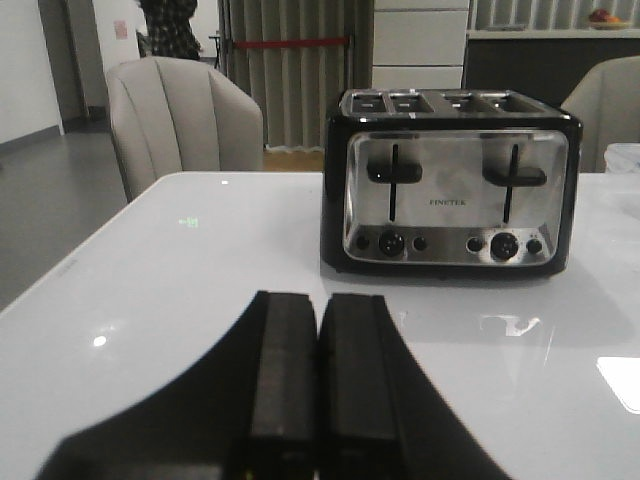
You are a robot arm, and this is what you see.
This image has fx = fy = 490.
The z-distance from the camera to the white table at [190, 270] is 0.564 m.
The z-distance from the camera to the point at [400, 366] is 0.089 m.
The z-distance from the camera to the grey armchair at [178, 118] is 1.526 m.
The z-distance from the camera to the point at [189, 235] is 0.659 m.
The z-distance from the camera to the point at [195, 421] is 0.069 m.
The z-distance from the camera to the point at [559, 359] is 0.410 m.
